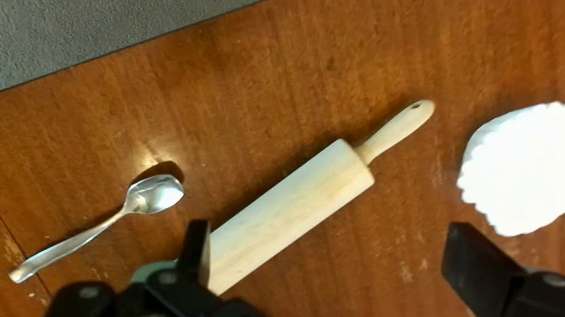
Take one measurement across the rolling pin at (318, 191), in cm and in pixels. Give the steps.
True size: about 5.3 cm
Edges: (300, 166), (333, 212)
Apparent size = sqrt((333 - 300)^2 + (212 - 166)^2) = 57 px
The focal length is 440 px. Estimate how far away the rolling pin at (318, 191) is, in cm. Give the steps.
Distance = focal length * true size / apparent size = 440 * 5.3 / 57 = 40.9 cm
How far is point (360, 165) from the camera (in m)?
0.38
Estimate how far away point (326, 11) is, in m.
0.40
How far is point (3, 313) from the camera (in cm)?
48.3
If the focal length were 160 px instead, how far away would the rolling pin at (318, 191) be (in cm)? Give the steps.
Distance = focal length * true size / apparent size = 160 * 5.3 / 57 = 14.9 cm
